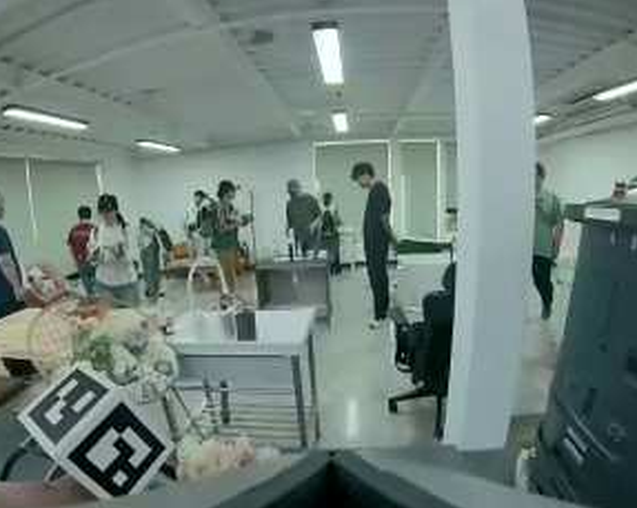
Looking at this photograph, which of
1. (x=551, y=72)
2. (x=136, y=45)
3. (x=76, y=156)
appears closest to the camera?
(x=136, y=45)

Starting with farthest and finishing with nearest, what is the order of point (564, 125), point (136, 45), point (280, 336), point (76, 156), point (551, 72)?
point (76, 156)
point (564, 125)
point (551, 72)
point (136, 45)
point (280, 336)

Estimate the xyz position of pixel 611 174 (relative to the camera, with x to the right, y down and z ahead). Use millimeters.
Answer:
(4095, -1217, 3779)

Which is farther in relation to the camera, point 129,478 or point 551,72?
point 551,72

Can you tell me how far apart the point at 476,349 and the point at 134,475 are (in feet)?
3.896

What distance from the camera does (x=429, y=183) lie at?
206.87 inches

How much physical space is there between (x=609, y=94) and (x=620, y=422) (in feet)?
13.319

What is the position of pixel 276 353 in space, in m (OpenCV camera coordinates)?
(-0.170, 0.397, 1.293)

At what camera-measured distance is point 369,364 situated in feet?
8.870

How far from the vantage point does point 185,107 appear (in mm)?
4441

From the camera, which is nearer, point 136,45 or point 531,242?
point 531,242

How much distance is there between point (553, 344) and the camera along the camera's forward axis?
8.361 feet

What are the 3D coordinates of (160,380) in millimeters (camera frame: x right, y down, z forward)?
(-583, 455, 1117)

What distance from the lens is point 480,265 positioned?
1.076 m

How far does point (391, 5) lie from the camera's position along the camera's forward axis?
2335 millimetres

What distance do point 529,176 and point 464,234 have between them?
0.311m

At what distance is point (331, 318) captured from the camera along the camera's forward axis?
3881mm

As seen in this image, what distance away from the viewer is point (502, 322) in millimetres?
1095

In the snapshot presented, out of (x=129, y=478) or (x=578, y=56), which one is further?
(x=578, y=56)

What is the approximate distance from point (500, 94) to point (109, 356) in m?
1.630

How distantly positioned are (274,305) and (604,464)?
350.9 cm

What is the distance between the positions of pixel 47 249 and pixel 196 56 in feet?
13.738

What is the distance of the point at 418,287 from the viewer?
13.249 ft
